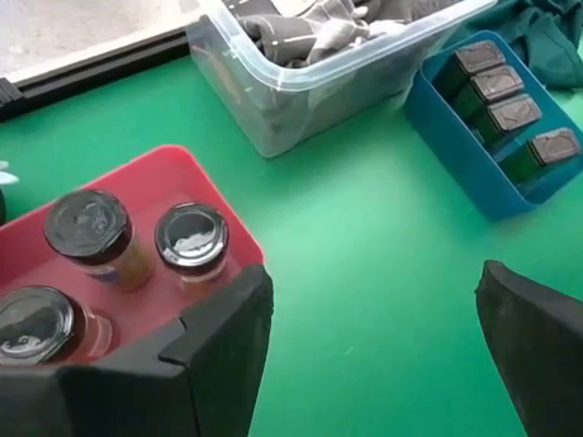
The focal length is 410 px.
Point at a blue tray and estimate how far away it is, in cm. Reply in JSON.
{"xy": [502, 200], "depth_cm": 41.4}
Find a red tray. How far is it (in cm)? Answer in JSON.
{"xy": [6, 260], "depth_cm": 28.9}
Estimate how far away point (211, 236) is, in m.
0.26
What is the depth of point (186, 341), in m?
0.07
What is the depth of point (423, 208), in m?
0.43
